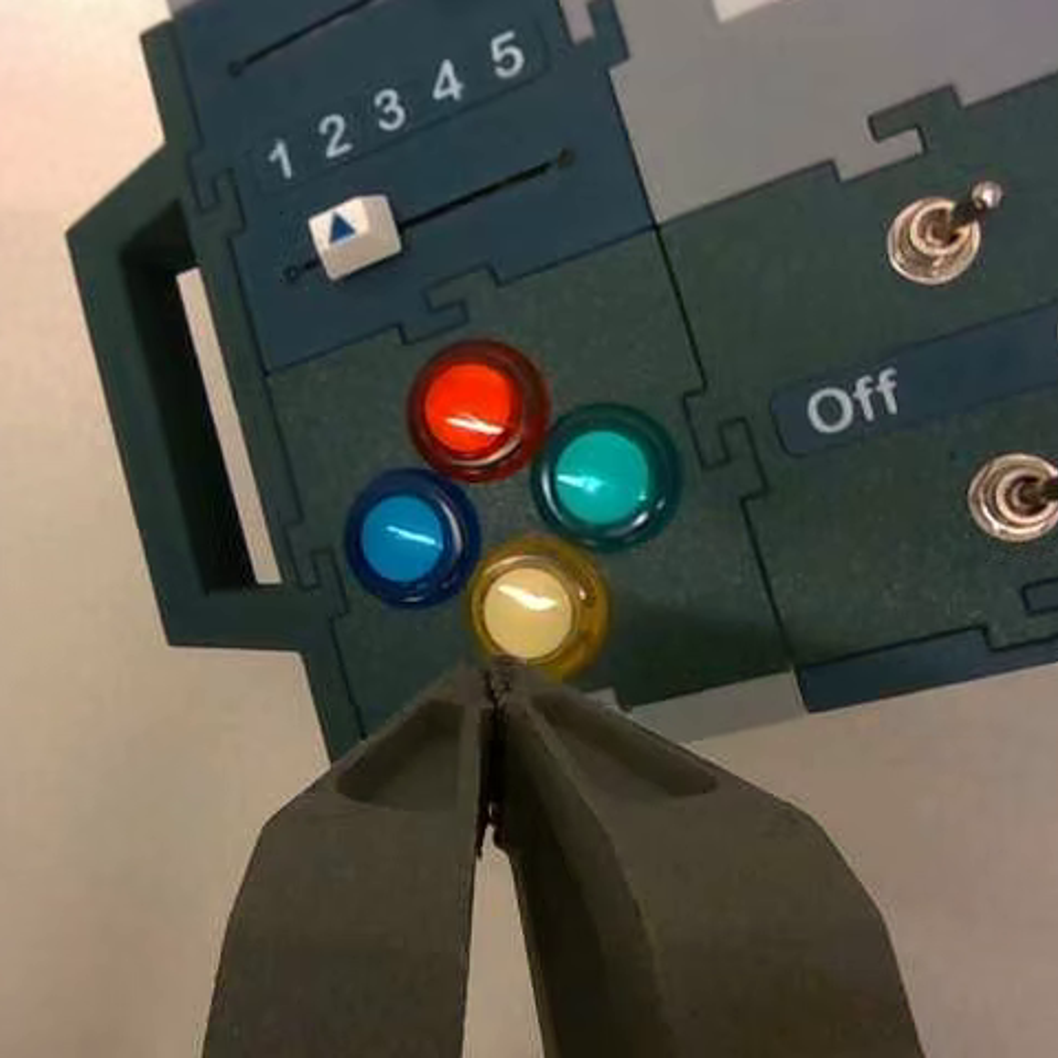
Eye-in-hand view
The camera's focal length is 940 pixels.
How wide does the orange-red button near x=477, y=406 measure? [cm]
3.2
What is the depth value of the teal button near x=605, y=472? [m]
0.199
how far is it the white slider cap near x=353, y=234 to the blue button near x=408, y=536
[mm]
68
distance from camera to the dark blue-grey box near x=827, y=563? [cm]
19.1
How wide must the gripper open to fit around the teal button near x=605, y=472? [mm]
30
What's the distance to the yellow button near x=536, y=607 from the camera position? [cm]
20.5
